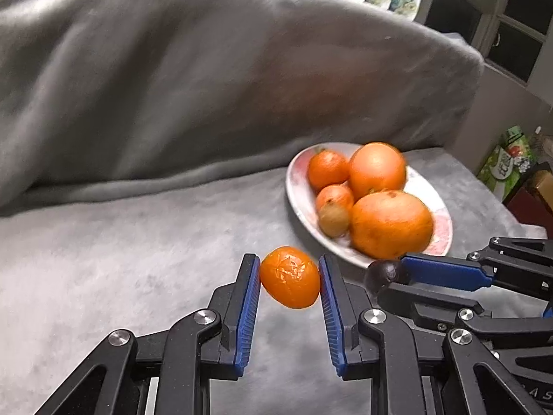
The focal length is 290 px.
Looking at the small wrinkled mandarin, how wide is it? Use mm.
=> 28 millimetres
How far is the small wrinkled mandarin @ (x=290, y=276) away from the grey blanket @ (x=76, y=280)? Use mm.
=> 170 millimetres
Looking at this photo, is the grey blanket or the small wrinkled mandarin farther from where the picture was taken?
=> The grey blanket
